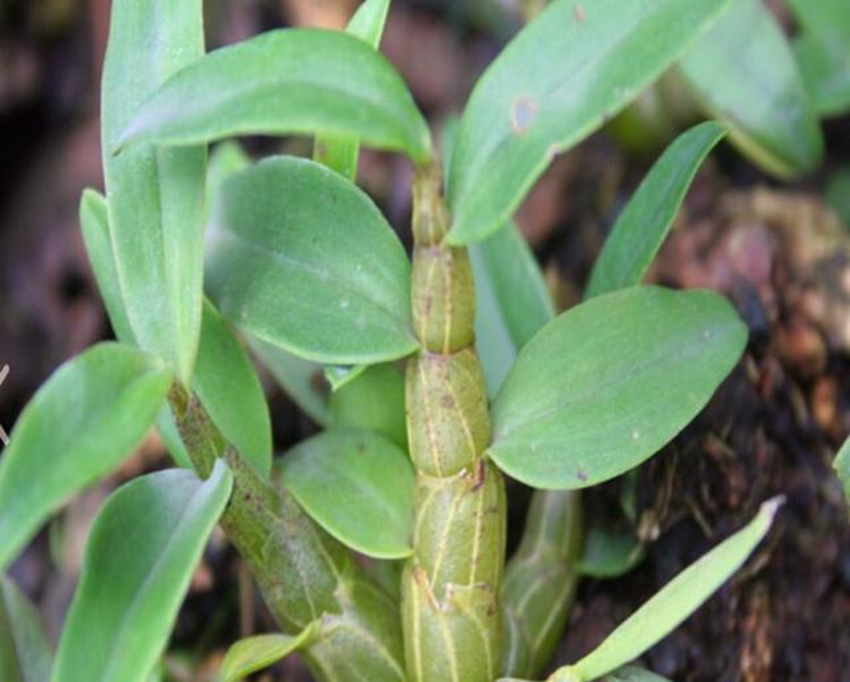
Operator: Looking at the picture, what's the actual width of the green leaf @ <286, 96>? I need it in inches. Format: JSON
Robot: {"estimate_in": 0.6}
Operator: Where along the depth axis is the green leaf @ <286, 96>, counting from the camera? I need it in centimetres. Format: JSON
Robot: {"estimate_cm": 27.4}
